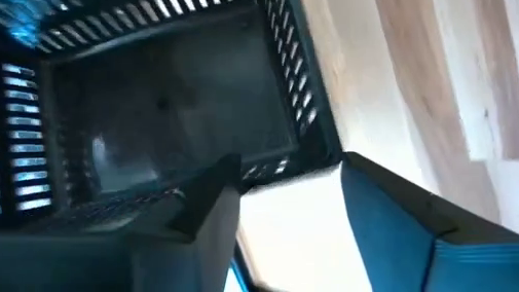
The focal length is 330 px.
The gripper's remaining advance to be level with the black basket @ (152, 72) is 5.4 inches.
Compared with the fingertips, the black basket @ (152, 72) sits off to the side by 3.7 inches to the left.
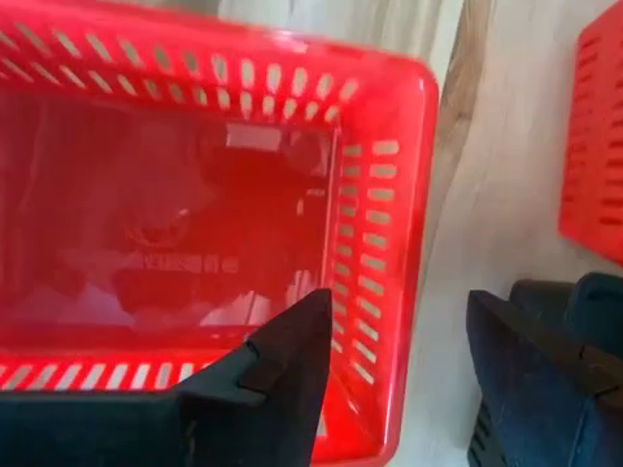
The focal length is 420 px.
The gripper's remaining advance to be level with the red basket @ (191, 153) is 2.0 inches.
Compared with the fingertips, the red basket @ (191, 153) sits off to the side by 2.9 inches to the left.
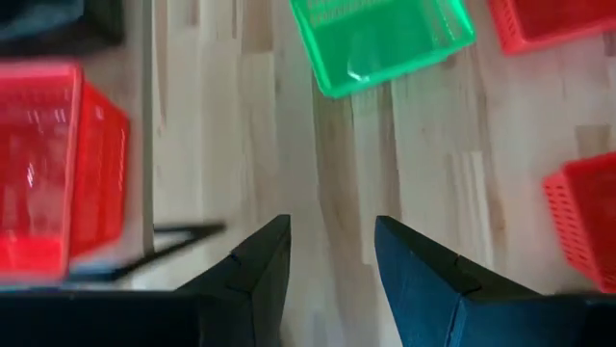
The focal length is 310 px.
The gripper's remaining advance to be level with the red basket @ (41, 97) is 4.3 inches.
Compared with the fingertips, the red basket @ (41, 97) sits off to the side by 7.3 inches to the left.
